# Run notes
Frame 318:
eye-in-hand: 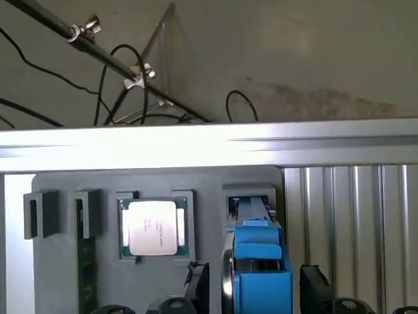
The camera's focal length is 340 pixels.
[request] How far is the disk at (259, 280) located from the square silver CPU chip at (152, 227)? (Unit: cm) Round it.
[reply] 16 cm
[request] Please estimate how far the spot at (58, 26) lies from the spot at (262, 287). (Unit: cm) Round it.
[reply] 43 cm
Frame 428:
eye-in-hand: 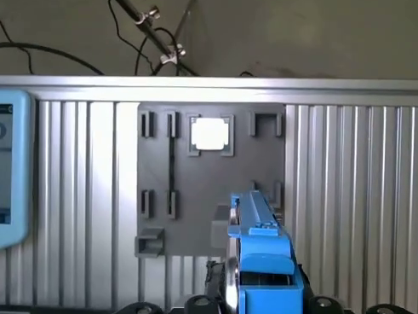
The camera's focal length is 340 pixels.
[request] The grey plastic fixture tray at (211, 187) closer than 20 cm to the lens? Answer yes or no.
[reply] no
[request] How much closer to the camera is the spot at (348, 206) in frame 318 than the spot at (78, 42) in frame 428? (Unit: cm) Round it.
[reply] 109 cm
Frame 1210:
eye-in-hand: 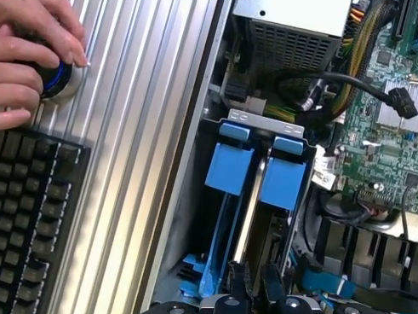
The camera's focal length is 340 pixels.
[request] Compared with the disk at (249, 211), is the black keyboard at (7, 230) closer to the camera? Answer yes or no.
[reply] no
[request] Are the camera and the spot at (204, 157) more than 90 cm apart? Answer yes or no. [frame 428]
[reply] no
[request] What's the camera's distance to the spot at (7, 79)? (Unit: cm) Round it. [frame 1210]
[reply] 31 cm
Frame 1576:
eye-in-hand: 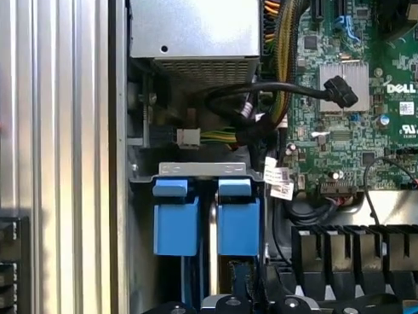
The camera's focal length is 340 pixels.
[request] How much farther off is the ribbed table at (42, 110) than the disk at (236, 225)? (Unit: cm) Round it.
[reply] 17 cm
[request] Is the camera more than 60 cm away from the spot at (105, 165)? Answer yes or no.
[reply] no
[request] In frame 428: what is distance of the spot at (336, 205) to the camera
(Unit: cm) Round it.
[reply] 47 cm
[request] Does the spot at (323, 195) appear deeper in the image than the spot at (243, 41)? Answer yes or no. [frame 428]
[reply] no
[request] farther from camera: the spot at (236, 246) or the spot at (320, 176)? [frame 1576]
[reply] the spot at (320, 176)
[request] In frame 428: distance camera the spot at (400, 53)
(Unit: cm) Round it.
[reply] 124 cm
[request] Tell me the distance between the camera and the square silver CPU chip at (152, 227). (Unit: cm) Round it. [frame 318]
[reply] 26 cm
